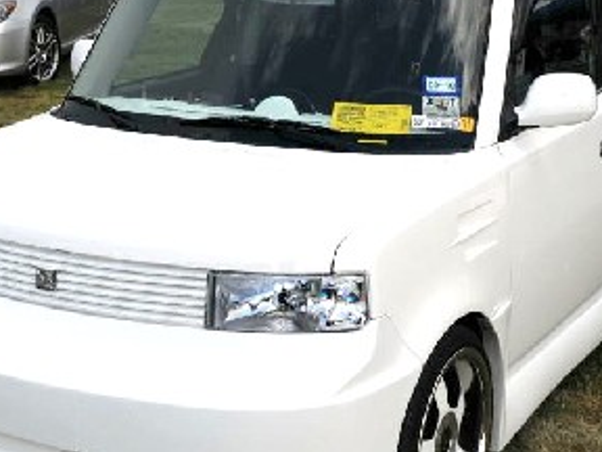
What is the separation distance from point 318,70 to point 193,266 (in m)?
1.12

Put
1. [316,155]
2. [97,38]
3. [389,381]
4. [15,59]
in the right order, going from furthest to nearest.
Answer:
1. [15,59]
2. [97,38]
3. [316,155]
4. [389,381]

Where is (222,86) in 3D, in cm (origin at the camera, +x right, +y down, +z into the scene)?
(-25, -45, 425)

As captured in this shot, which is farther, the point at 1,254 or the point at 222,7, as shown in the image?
the point at 222,7

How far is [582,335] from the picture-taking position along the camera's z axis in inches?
186

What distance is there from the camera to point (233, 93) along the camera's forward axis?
421 cm

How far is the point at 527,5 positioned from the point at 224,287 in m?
1.59

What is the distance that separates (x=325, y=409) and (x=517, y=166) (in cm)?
125

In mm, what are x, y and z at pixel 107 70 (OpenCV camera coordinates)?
(-670, -540, 4567)

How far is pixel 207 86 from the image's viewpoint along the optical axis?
4.28m

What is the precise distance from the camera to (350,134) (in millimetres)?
3961

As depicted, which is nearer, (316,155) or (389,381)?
(389,381)

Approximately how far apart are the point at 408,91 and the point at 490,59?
0.88 feet

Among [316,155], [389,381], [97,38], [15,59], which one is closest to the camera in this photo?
[389,381]

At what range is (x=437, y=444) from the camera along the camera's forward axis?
3708 millimetres

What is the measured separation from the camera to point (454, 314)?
3.60m

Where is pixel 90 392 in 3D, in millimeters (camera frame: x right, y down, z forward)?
(-504, 398, 3152)

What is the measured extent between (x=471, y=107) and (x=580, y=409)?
1.46 metres

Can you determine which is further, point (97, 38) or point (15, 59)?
point (15, 59)

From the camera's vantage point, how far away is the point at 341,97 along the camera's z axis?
4047 mm

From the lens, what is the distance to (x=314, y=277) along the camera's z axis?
323 cm

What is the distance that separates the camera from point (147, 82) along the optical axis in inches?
175

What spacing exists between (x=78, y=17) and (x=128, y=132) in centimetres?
877
